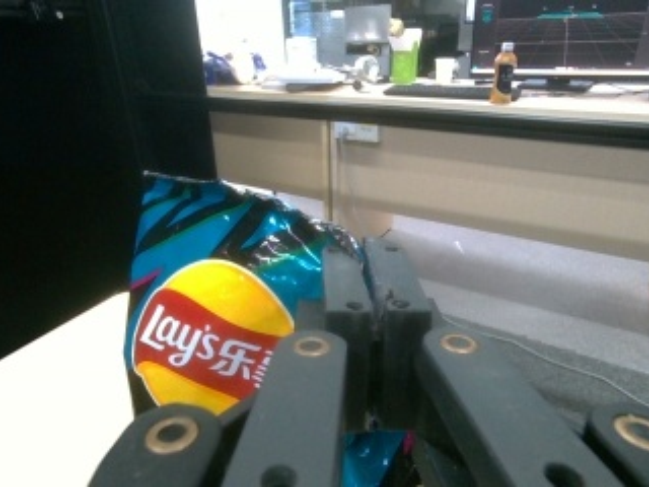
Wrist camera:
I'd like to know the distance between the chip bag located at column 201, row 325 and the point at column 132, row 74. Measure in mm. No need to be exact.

about 1374 millimeters

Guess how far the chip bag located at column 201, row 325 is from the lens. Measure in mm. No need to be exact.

about 125 millimeters

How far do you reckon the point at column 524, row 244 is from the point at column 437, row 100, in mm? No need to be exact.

about 1012 millimeters

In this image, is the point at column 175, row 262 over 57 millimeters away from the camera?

yep

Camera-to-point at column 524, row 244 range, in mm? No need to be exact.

about 2074 millimeters

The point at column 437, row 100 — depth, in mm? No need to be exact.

about 1382 millimeters

